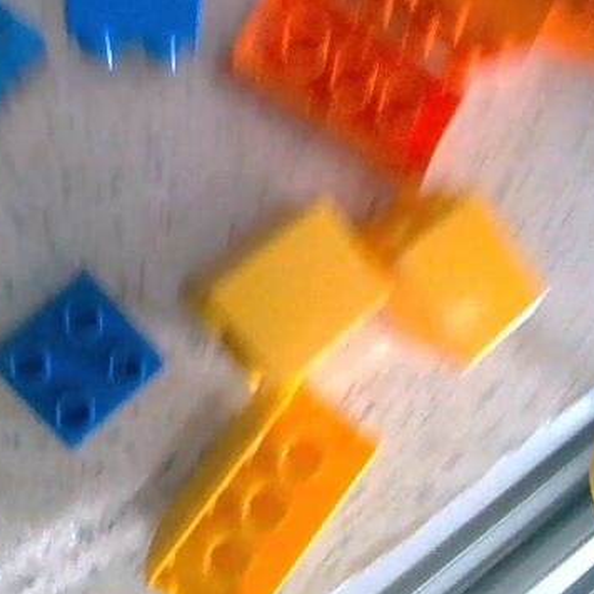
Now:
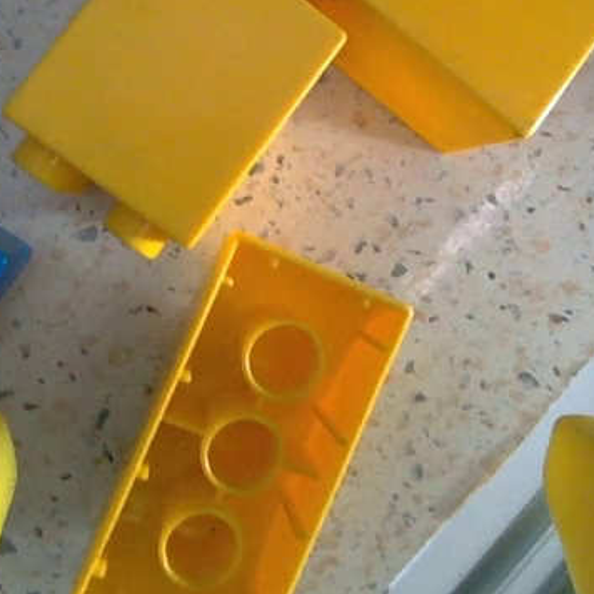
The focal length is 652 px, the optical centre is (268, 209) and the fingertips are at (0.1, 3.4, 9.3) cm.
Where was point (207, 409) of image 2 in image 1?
[251, 479]
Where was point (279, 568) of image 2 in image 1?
[269, 581]
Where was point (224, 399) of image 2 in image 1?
[261, 474]
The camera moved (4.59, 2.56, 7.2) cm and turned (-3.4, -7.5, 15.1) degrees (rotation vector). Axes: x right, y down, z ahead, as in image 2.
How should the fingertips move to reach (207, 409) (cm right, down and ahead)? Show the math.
Match in image 1: (251, 479)
Lens distortion: small
Without the rotation = (251, 479) rotated by (3.4, 7.5, -15.1) degrees = (400, 422)
Disparity in x = 400 - 207 = 193 px
Pixels from centre = 400 - 268 = 132 px
Depth = (focal length * move right - pixels from centre * move ahead) / disparity = (652 * 4.59 - 132 * 7.2) / 193 = (2992.68 - 950.4) / 193 = 2042.28 / 193 = 10.6 cm
Right of the camera = (x - centre x) * depth / focal length = (207 - 268) * 10.6 / 652 = -1.0 cm
Down from the camera = (y - centre y) * depth / focal length = (409 - 209) * 10.6 / 652 = 3.3 cm
Offset = (right, down, depth) - fingertips = (-1.0, 3.3, 10.6) - (0.1, 3.4, 9.3) = (-1.1, -0.1, 1.3) cm
Between the fingers? maybe
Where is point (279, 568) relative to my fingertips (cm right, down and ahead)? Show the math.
Match in image 1: (269, 581)
Lens distortion: small
Without the rotation = (269, 581) rotated by (3.4, 7.5, -15.1) degrees = (444, 514)
Disparity in x = 444 - 279 = 165 px
Pixels from centre = 444 - 268 = 176 px
Depth = (focal length * move right - pixels from centre * move ahead) / disparity = (652 * 4.59 - 176 * 7.2) / 165 = (2992.68 - 1267.2) / 165 = 1725.48 / 165 = 10.5 cm
Right of the camera = (x - centre x) * depth / focal length = (279 - 268) * 10.5 / 652 = 0.2 cm
Down from the camera = (y - centre y) * depth / focal length = (568 - 209) * 10.5 / 652 = 5.8 cm
Offset = (right, down, depth) - fingertips = (0.2, 5.8, 10.5) - (0.1, 3.4, 9.3) = (0.1, 2.4, 1.2) cm
Between the fingers? no
